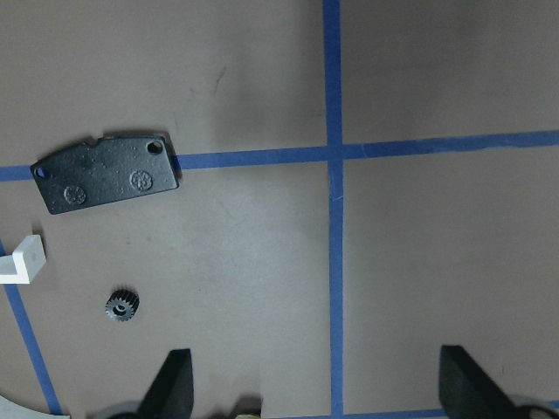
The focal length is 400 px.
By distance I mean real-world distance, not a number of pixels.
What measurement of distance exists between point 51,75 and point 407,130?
223mm

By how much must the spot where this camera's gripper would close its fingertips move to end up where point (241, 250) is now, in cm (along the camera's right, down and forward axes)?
(-4.2, -2.9, 13.2)

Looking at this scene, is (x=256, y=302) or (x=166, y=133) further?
(x=256, y=302)

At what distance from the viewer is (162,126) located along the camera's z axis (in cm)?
25.8

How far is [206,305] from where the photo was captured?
0.310 meters

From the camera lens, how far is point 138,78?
24.6cm

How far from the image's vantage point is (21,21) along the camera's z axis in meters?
0.233

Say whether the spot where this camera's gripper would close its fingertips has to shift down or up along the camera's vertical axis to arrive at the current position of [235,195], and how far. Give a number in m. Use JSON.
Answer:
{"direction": "up", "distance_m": 0.068}

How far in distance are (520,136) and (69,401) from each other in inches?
15.96

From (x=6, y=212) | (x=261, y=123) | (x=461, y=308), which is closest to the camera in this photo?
(x=261, y=123)

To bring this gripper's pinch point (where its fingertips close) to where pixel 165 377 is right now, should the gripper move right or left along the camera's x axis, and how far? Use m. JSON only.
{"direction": "left", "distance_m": 0.048}

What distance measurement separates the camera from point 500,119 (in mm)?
258

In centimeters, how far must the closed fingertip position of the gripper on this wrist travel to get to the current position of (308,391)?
20.8

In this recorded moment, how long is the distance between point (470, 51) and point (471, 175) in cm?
8.0

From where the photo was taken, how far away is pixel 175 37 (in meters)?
0.238

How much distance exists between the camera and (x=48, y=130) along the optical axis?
0.257 meters

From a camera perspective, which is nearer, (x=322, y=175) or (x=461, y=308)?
(x=322, y=175)

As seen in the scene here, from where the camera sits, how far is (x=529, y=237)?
0.291 meters

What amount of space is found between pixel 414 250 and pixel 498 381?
0.504 ft

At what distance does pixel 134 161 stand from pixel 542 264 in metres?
0.299

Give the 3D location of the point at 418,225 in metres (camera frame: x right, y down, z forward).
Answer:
(0.097, 0.010, 0.286)

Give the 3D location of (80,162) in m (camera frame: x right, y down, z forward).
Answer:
(-0.127, -0.031, 0.256)

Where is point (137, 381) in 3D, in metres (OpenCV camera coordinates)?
(-0.120, 0.142, 0.337)

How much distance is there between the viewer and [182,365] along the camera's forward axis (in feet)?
0.434

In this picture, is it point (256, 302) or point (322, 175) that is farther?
point (256, 302)

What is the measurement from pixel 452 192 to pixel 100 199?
23.6cm

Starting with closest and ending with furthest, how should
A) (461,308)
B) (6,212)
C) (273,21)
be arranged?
(273,21), (6,212), (461,308)
